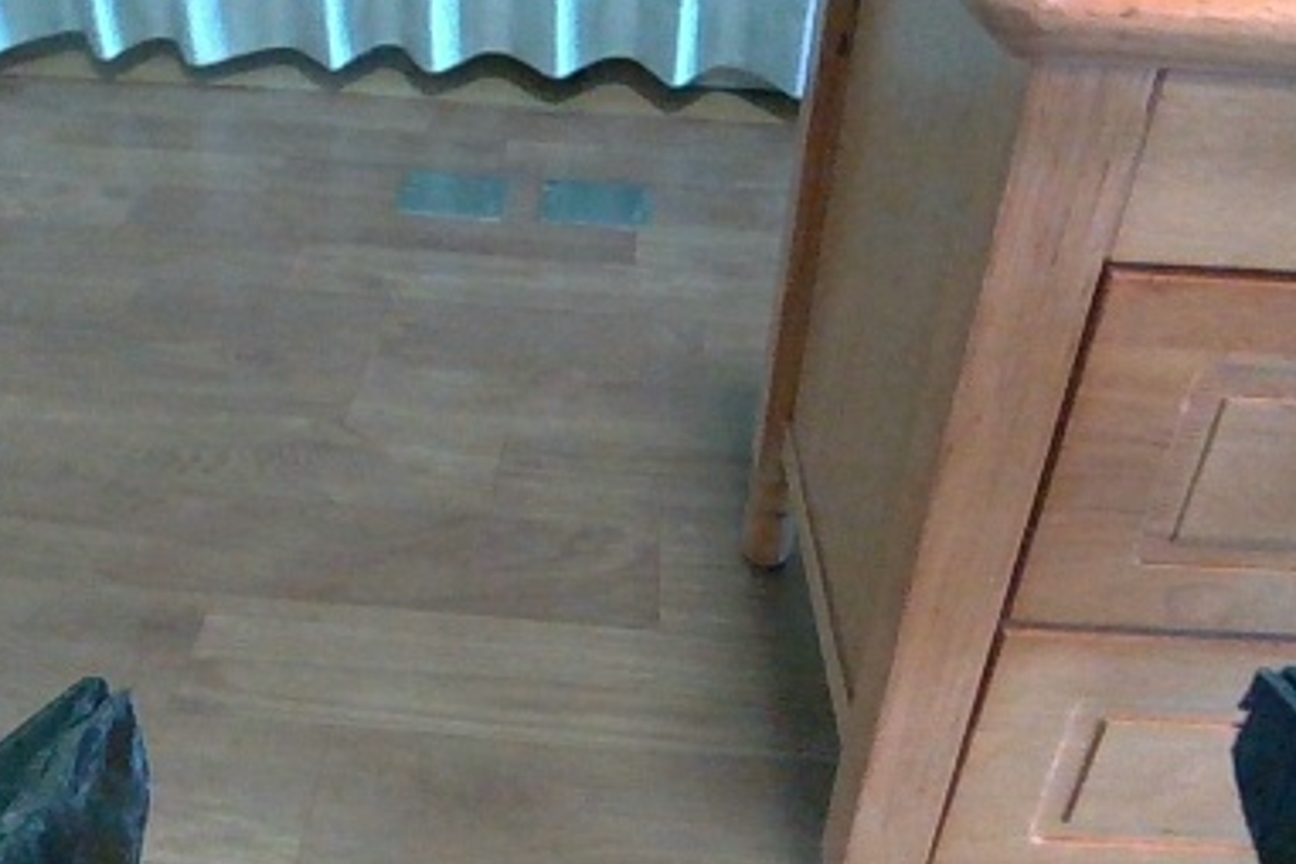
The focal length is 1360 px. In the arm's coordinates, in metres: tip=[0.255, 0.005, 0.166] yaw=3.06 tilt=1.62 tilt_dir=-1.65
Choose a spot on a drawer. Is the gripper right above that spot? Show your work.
Drawer: pixel (1277, 457)
Going straight down, the gripper lands: below the image
Gap right in the image ≈ 0.252 m
Gap up in the image ≈ 0.338 m
Image right, in the arm's axes = (cos(yaw), sin(yaw)) = (cos(3.06), sin(3.06)) = (-0.997, 0.082)
Image up, in the arm's axes = (-sin(yaw), cos(yaw)) = (-0.082, -0.997)
Move = gap right × image right + gap up × image up = 0.252 × (-0.997, 0.082) + 0.338 × (-0.082, -0.997) = (-0.279, -0.316) m
Target = tip + move = (0.255, 0.005) + (-0.279, -0.316) = (-0.024, -0.311) m
Distance to move = √((-0.279)² + (-0.316)²) = 0.422 m
Lined up (within 0.02 m)? 0.422 ≥ 0.02, so no
